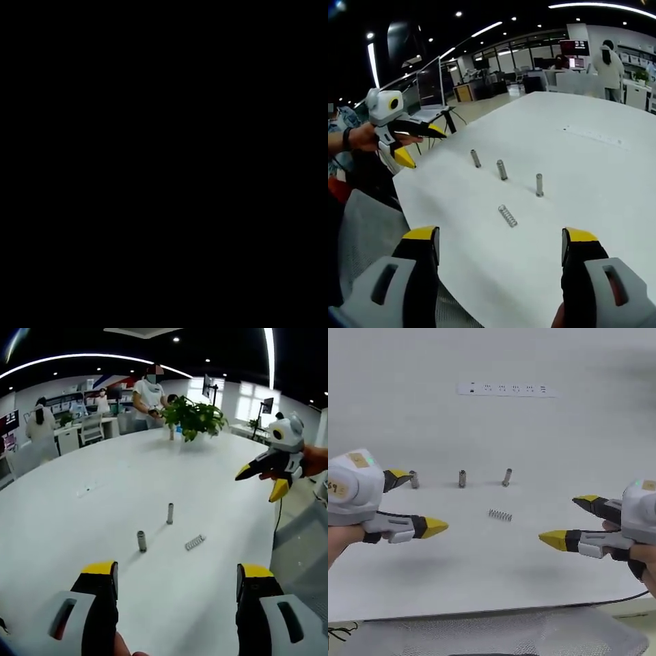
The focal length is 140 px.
From the look of it, the potted plant at 195,416 is 70.0 centimeters from the camera.
Relative to the camera, point 205,569 sits at a depth of 24.4 centimeters.
In camera coordinates, point 260,570 has a depth of 7.3 centimeters.
